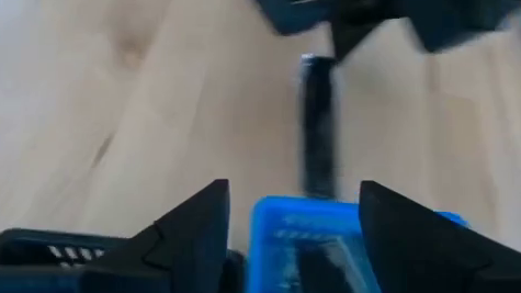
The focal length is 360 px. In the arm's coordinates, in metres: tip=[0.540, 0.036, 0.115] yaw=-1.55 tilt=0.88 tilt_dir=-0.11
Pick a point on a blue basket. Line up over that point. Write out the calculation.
Blue basket: pixel (290, 218)
Where the gripper would land: (263, 246)
Offset right in the picture ≈ 0.014 m
Offset up in the picture ≈ 0.015 m
Picture right, in the arm's axes = (cos(yaw), sin(yaw)) = (cos(-1.55), sin(-1.55)) = (0.021, -1.000)
Picture up, in the arm's axes = (-sin(yaw), cos(yaw)) = (1.000, 0.021)
Move = offset right · picture right + offset up · picture up = 0.014 · (0.021, -1.000) + 0.015 · (1.000, 0.021) = (0.015, -0.014) m
Goal = tip + move = (0.540, 0.036) + (0.015, -0.014) = (0.555, 0.022) m
Length of the move = √(0.015² + (-0.014)²) = 0.021 m
Lined up to begin with (within 0.02 m)? 0.021 ≥ 0.02, so no
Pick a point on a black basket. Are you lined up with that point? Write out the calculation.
Black basket: pixel (23, 247)
Where the gripper would land: (263, 246)
Offset right in the picture ≈ -0.105 m
Offset up in the picture ≈ -0.006 m
Picture right, in the arm's axes = (cos(yaw), sin(yaw)) = (cos(-1.55), sin(-1.55)) = (0.021, -1.000)
Picture up, in the arm's axes = (-sin(yaw), cos(yaw)) = (1.000, 0.021)
Move = offset right · picture right + offset up · picture up = -0.105 · (0.021, -1.000) + (-0.006) · (1.000, 0.021) = (-0.008, 0.105) m
Goal = tip + move = (0.540, 0.036) + (-0.008, 0.105) = (0.532, 0.141) m
Length of the move = √((-0.008)² + 0.105²) = 0.105 m
Lined up (within 0.02 m)? 0.105 ≥ 0.02, so no
